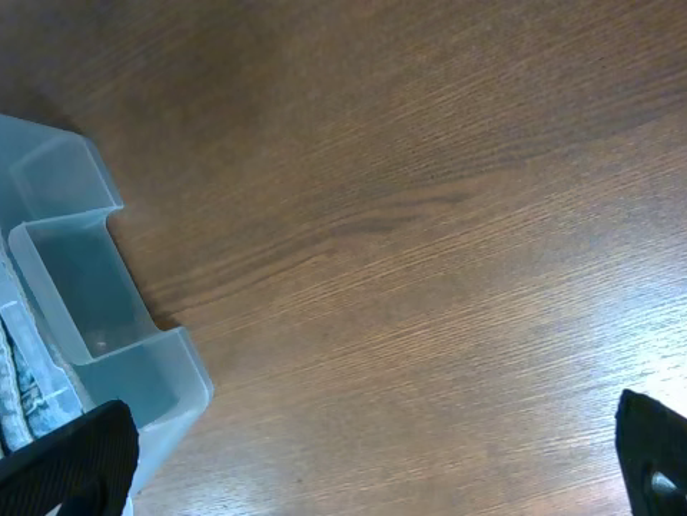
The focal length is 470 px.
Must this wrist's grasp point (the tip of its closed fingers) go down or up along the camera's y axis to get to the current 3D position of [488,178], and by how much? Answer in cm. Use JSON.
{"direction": "up", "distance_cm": 8.7}

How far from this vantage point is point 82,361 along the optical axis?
26.5 cm

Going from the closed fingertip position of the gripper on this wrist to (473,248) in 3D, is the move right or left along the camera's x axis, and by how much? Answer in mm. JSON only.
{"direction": "right", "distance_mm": 85}

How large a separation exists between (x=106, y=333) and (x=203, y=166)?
13.7cm

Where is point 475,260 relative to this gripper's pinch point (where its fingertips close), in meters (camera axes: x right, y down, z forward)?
(0.088, -0.033, 0.218)

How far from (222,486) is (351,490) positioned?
11.1 centimetres

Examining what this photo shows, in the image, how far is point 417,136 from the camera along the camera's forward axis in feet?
1.014

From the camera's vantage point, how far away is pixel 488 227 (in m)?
0.308

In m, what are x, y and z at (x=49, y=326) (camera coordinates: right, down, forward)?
(-0.161, 0.037, 0.258)

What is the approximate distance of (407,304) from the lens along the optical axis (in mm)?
329

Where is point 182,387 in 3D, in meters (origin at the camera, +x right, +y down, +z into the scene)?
(-0.123, 0.099, 0.358)

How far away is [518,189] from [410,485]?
0.232 meters

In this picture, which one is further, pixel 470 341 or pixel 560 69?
pixel 470 341

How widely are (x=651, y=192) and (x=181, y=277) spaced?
33.5 centimetres

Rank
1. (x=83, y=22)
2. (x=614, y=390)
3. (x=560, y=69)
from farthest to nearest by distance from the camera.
(x=83, y=22)
(x=614, y=390)
(x=560, y=69)

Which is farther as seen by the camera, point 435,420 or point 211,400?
point 211,400

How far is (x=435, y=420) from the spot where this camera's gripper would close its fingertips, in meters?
0.266

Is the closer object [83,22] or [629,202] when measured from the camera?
[629,202]

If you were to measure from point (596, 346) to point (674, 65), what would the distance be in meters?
0.180

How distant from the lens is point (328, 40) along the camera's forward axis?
312 millimetres

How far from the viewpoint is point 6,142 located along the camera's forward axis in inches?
12.93

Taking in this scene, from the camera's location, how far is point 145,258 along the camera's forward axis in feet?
1.218

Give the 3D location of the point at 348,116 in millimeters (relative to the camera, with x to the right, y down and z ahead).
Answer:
(4, -96, 317)

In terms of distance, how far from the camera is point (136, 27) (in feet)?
1.123

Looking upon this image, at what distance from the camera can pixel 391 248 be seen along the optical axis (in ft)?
1.067

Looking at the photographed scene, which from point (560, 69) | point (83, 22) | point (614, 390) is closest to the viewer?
point (560, 69)

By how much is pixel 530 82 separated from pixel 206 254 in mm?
257
